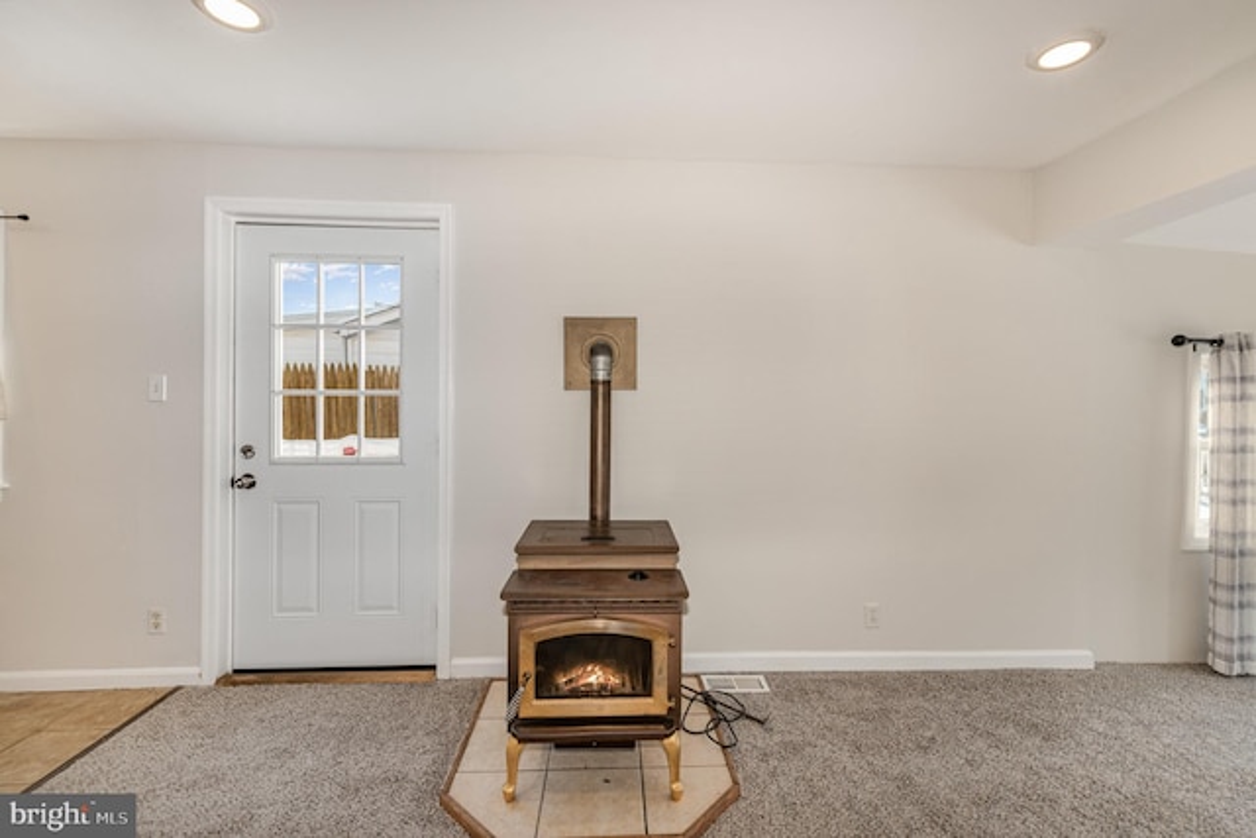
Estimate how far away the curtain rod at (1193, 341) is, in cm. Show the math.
Opposite edges: (1170, 340), (1224, 341)
Real span ≈ 25.9 cm
Span in the image = √((1224 - 1170)² + (341 - 340)²) = 54 px
Focal length ≈ 580 px
Distance = focal length × real span / span in the image = 580 × 25.9 / 54 = 278.2 cm
